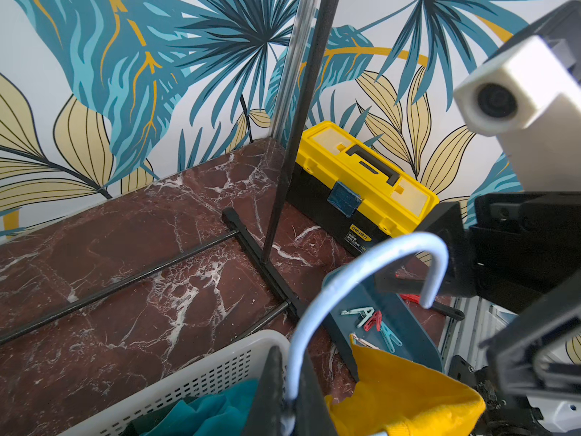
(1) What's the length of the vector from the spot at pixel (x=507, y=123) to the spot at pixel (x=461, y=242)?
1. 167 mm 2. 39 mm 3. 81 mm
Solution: 3
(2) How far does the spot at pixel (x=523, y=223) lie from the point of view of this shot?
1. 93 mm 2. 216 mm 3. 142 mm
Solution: 3
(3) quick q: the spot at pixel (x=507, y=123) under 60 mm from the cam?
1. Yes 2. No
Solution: 2
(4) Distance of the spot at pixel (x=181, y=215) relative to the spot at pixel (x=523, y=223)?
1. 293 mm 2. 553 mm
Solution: 2
